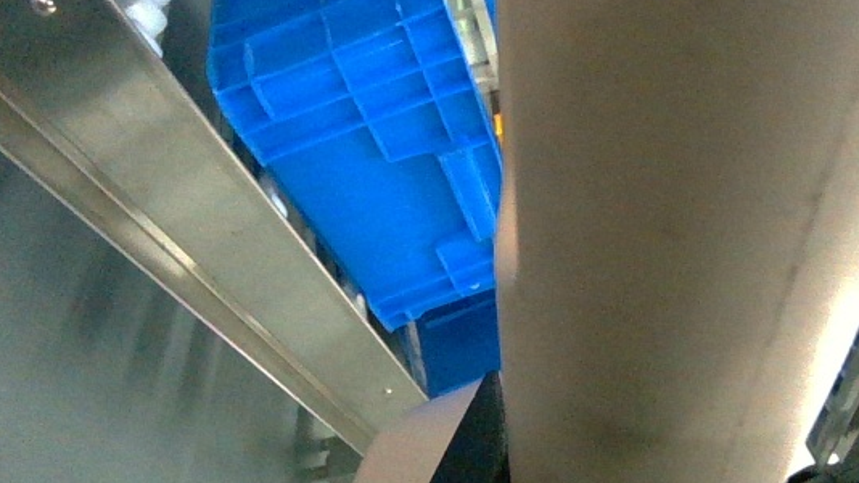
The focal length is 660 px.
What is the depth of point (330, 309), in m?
0.47
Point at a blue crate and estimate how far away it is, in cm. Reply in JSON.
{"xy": [343, 82], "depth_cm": 40.8}
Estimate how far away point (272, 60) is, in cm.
40.5
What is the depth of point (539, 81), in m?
0.05
